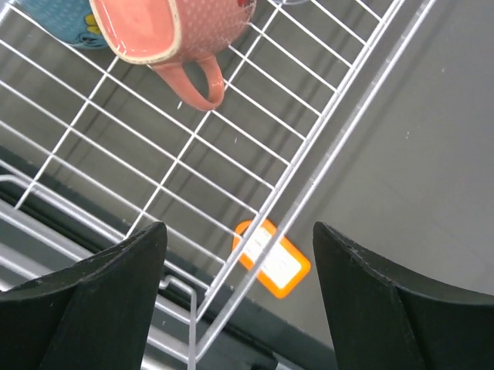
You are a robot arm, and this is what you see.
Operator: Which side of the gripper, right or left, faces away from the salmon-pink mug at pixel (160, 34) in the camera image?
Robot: right
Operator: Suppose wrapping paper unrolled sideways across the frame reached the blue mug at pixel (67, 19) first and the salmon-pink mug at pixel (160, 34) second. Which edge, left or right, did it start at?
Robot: left
